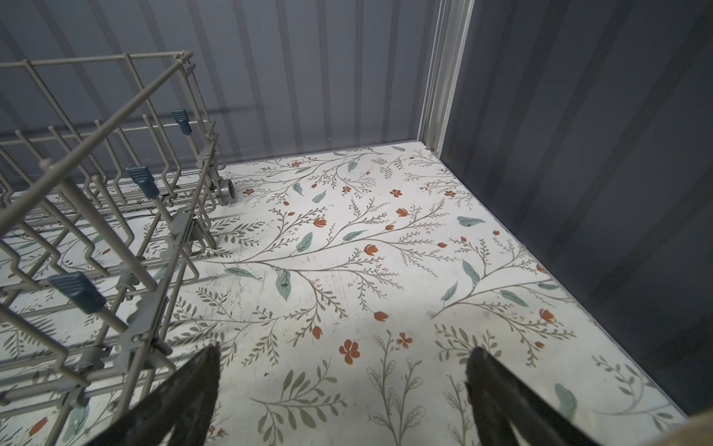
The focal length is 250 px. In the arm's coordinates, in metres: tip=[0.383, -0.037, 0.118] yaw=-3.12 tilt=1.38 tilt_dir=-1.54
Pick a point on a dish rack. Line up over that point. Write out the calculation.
Dish rack: pixel (199, 191)
Where the gripper would land: (348, 442)
Gap right in the image ~ -0.134 m
Gap up in the image ~ 0.146 m
Image right, in the arm's axes = (cos(yaw), sin(yaw)) = (cos(-3.12), sin(-3.12)) = (-1.000, -0.022)
Image up, in the arm's axes = (-sin(yaw), cos(yaw)) = (0.022, -1.000)
Move = gap right * image right + gap up * image up = -0.134 * (-1.000, -0.022) + 0.146 * (0.022, -1.000) = (0.137, -0.143) m
Target = tip + move = (0.383, -0.037) + (0.137, -0.143) = (0.520, -0.180) m
Length of the move = sqrt(0.137**2 + (-0.143)**2) = 0.198 m
Lined up to begin with (within 0.02 m)? 0.198 >= 0.02, so no
